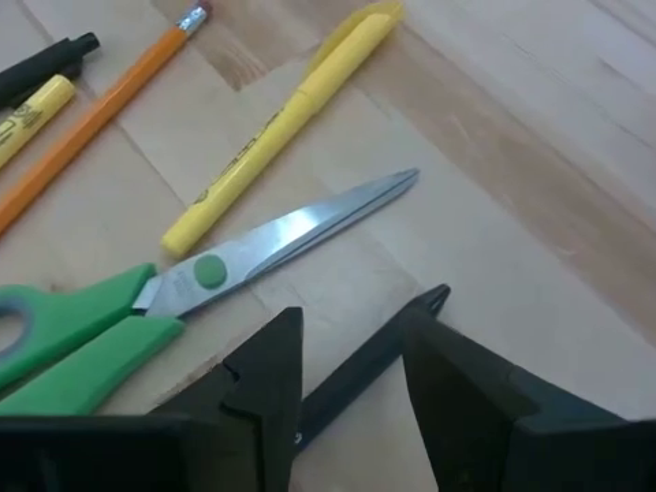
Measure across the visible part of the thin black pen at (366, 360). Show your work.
True span ~ 1.0 cm
Edges: (356, 350), (380, 375)
Span in pixels = sqrt((380 - 356)**2 + (375 - 350)**2) = 35 px
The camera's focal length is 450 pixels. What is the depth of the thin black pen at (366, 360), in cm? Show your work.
Depth = focal length * true span / span in pixels = 450 * 1.0 / 35 = 12.9 cm
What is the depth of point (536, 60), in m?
0.186
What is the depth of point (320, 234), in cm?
15.0
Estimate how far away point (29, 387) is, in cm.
12.3
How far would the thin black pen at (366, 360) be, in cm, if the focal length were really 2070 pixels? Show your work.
Depth = focal length * true span / span in pixels = 2070 * 1.0 / 35 = 59.1 cm
